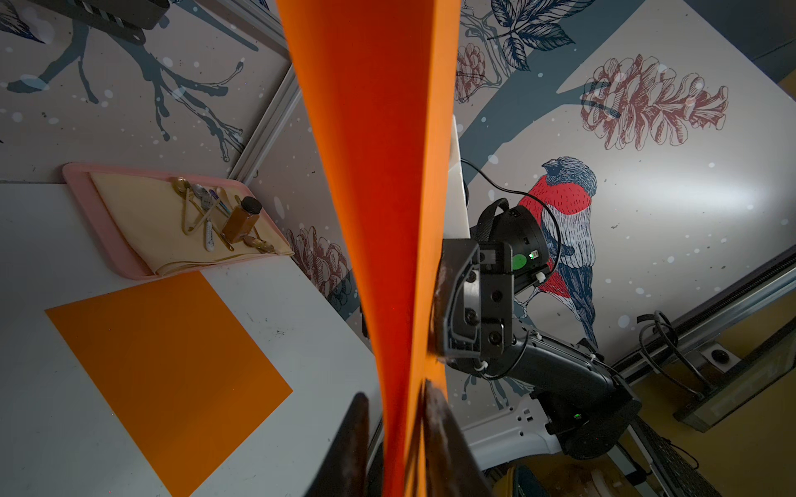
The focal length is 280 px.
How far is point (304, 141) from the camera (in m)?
0.774
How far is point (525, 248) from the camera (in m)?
0.239
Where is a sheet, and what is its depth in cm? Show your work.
Position in the image: (171, 370)
Opposite edges: (125, 289), (236, 448)
Apparent span = √((236 − 125)² + (448 − 289)²) = 194 px
Actual span ≈ 29.2 cm
Depth = focal length × actual span ÷ apparent span = 280 × 29.2 ÷ 194 = 42.1 cm
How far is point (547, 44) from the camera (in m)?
0.570
